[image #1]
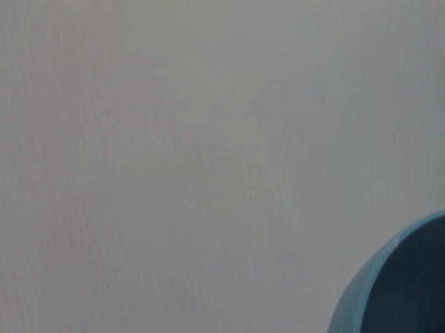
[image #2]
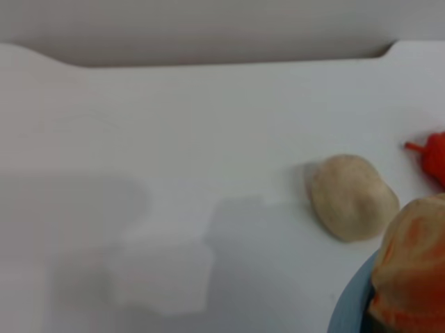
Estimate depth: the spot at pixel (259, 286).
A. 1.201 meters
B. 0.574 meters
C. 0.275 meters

C.

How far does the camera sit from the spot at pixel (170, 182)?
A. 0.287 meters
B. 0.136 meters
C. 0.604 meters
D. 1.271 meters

A.

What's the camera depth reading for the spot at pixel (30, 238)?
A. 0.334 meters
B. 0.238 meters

B.

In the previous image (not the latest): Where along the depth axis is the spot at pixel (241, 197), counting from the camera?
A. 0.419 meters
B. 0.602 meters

A.

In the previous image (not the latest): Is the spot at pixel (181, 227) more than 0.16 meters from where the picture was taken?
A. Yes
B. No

A.

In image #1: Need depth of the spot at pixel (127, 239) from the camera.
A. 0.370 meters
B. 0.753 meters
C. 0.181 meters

A.

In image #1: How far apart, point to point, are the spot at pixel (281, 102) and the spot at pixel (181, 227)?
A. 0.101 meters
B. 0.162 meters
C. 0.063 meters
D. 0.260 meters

B.

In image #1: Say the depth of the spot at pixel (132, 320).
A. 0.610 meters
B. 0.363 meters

B.

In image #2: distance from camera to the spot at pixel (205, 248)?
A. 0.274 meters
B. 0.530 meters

A.

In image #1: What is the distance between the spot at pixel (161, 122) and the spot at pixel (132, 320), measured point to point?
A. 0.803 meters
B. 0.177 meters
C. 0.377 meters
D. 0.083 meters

B.

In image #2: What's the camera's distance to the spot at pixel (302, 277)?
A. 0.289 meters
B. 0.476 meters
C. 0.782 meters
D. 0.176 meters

A.

